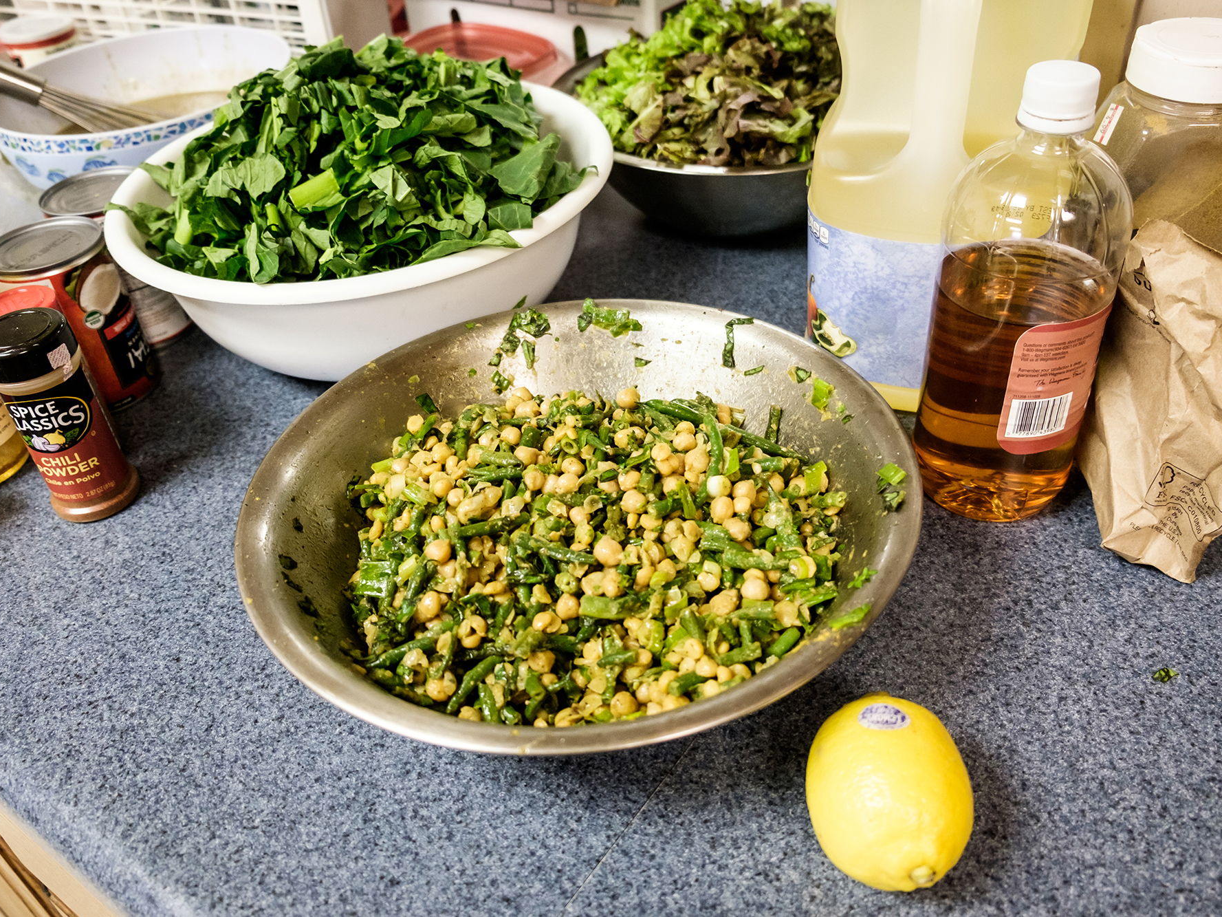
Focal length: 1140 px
The white bowl with blue floral pattern at column 128, row 87 lies at a distance from the spot at column 529, row 397 of about 57.0 cm.
Taking the glass bottle of oil at column 1021, row 305 as the reference, the white bowl with blue floral pattern at column 128, row 87 is farther away by 40.4 cm.
In camera coordinates, the white ceramic bowl at column 382, row 296 has a depth of 68.3 cm.
The 3D distance between the glass bottle of oil at column 1021, row 305 and the white ceramic bowl at column 382, row 296 comes to 36.5 cm.
